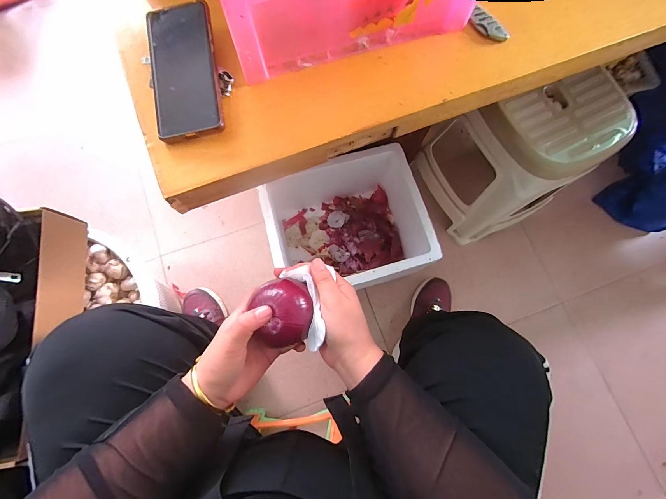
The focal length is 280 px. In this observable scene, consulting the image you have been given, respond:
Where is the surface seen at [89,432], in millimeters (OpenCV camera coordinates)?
(-231, 174, 269)

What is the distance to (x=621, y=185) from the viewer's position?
0.814 metres

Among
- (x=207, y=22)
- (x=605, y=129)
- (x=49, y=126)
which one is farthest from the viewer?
(x=49, y=126)

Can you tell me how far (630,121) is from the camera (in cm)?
51.5

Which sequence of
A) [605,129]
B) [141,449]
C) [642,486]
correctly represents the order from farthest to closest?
[642,486] > [605,129] > [141,449]

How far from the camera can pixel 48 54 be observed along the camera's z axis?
0.906m

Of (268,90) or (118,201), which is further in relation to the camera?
(118,201)

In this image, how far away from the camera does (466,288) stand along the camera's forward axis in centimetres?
79.5

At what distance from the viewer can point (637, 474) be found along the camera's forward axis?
0.733 m

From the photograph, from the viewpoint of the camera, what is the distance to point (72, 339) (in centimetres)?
30.3

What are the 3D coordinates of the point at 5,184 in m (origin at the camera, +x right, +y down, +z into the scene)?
(-0.926, -0.183, 0.802)

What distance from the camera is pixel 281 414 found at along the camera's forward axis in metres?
0.702

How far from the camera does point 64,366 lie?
291 millimetres

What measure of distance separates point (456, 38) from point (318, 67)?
0.186 metres

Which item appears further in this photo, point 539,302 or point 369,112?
point 539,302

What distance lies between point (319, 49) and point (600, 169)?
968 millimetres

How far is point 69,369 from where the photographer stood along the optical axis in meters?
0.289

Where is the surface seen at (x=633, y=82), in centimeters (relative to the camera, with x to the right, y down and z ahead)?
(78.7, -43.9, 74.3)

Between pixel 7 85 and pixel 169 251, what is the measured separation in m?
0.757

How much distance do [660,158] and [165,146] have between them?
124.4 centimetres

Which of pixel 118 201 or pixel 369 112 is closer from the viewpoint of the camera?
pixel 369 112

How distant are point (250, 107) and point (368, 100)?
144mm

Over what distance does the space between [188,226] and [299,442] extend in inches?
26.22
